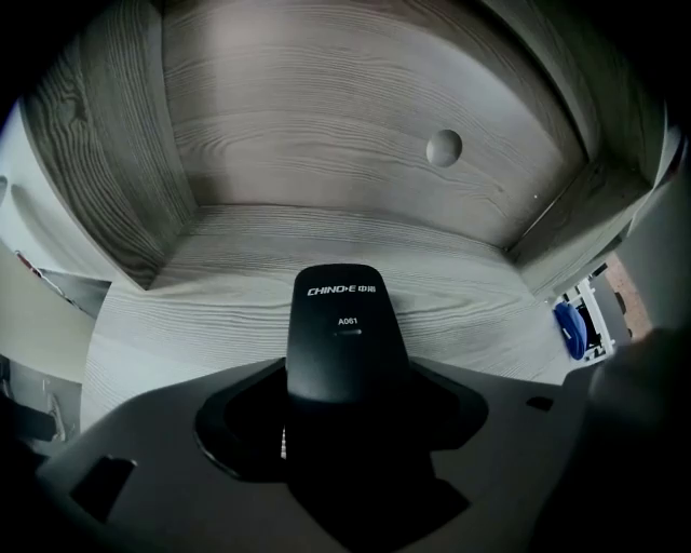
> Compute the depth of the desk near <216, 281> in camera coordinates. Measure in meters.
approximately 0.116 meters
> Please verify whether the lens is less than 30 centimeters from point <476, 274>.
yes
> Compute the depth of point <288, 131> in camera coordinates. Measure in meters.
approximately 0.121 meters
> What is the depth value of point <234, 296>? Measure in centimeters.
approximately 11.4 centimeters
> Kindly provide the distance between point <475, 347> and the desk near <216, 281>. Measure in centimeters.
approximately 24.8 centimeters
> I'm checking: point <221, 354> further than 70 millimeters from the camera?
yes
